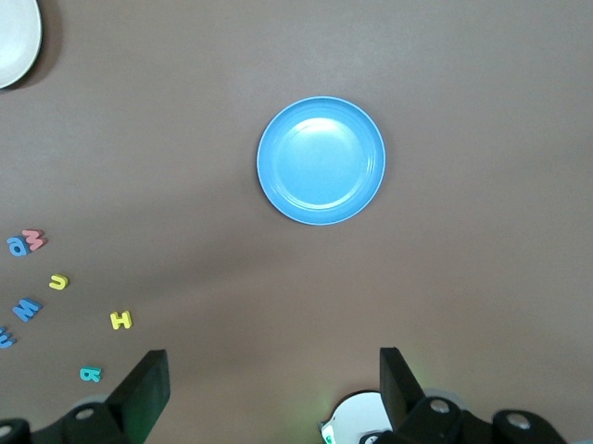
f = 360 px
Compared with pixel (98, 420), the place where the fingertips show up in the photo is higher.
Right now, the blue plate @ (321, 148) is 44.0 cm from the gripper tips.
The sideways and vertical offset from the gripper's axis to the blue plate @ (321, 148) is 5.1 cm right and 13.0 cm up.
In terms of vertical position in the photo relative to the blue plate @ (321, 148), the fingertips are further down.
